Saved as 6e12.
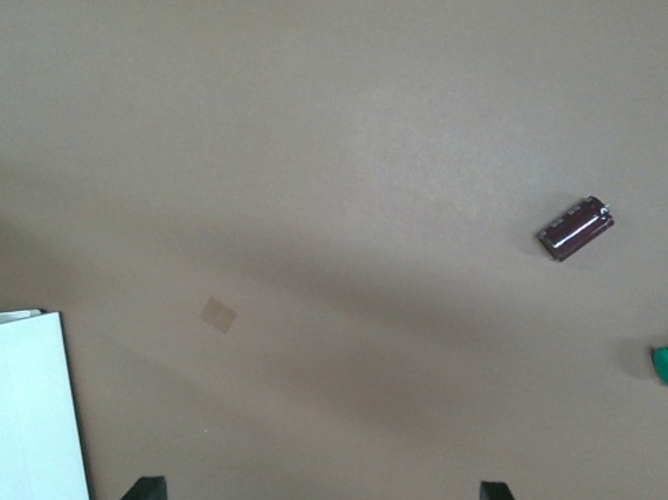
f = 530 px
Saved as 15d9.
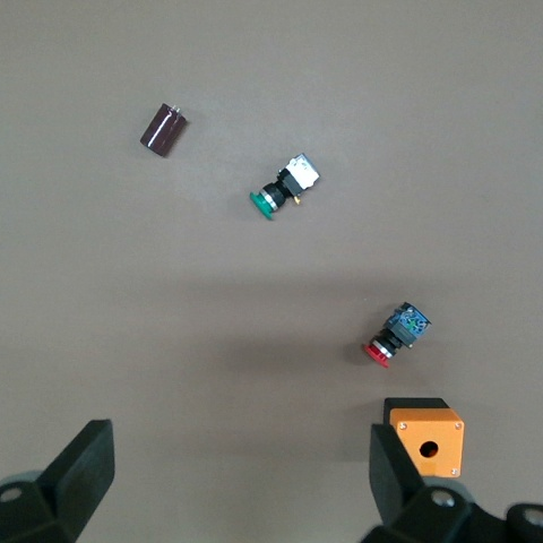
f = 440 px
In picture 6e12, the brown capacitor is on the right.
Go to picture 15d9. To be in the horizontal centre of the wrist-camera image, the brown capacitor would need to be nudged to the right.
